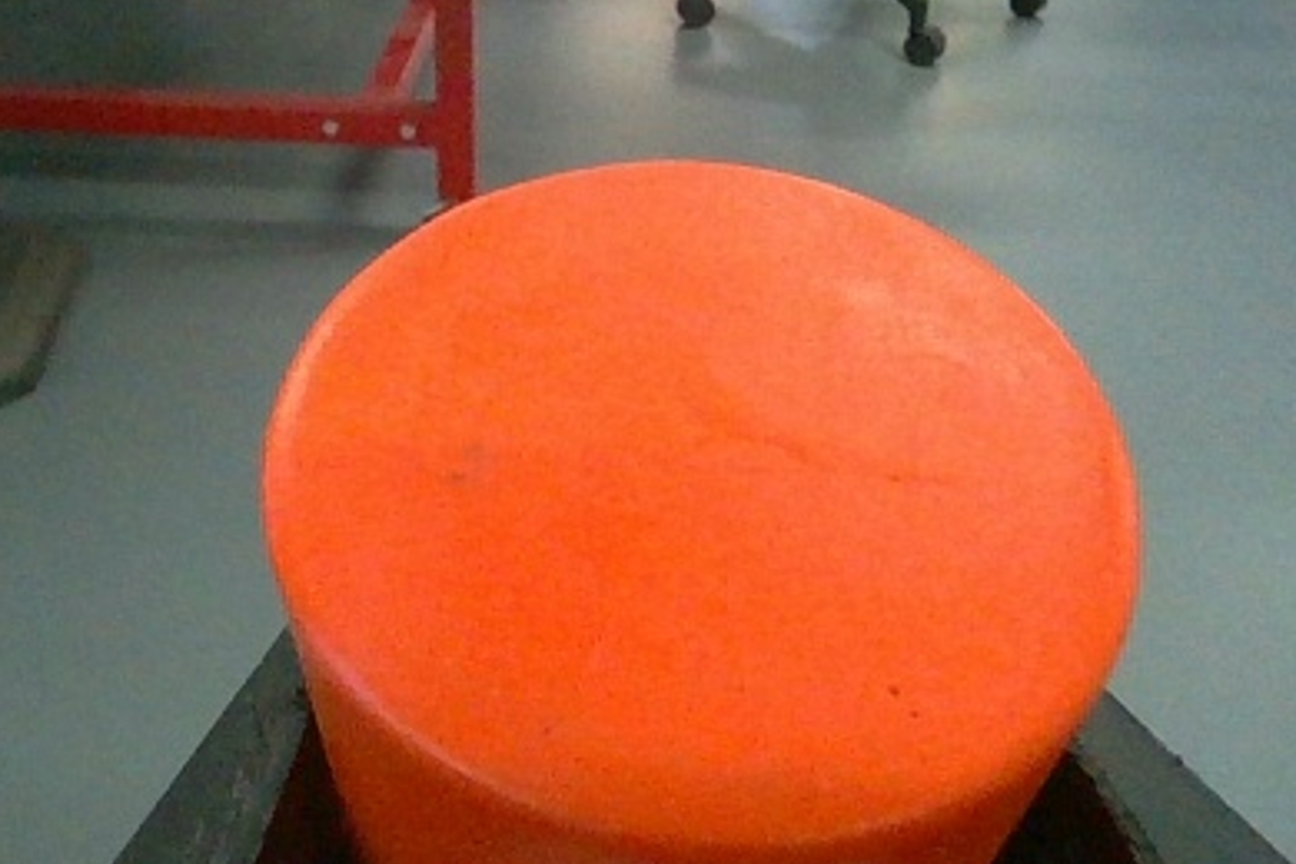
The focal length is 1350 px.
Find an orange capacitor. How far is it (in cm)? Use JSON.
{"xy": [702, 510], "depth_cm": 6.7}
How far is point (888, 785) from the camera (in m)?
0.060
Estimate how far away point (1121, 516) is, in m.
0.067
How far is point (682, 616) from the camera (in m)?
0.064
